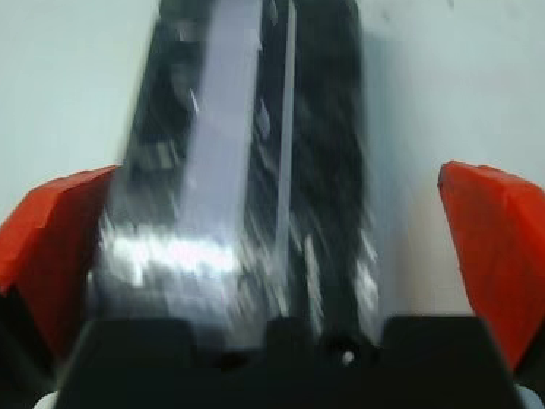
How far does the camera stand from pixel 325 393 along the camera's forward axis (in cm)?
5.0

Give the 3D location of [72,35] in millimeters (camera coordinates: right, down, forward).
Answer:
(-68, -58, 155)

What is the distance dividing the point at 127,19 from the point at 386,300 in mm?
124

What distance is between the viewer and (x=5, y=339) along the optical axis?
0.07m

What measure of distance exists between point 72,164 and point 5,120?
0.03 m

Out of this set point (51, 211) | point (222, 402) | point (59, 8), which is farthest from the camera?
point (59, 8)

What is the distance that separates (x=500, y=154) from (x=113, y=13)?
132mm

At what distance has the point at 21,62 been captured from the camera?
0.509ft

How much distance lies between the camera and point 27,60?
15.5 centimetres

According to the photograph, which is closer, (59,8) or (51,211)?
(51,211)

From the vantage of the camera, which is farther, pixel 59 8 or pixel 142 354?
pixel 59 8

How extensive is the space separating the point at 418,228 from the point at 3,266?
9.0cm

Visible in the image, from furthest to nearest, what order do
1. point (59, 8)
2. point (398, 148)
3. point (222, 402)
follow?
point (59, 8), point (398, 148), point (222, 402)

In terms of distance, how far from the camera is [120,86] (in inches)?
5.65

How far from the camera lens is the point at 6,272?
74 mm

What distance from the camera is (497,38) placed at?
0.12 metres

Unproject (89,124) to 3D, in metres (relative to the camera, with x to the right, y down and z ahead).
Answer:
(-0.057, -0.025, 0.140)

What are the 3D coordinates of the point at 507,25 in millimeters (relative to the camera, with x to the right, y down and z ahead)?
(67, -51, 126)

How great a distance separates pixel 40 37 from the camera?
0.16 meters

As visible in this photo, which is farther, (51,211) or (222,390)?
(51,211)

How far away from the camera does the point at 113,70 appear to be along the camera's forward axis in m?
0.15

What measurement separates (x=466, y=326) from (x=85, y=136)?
123 mm
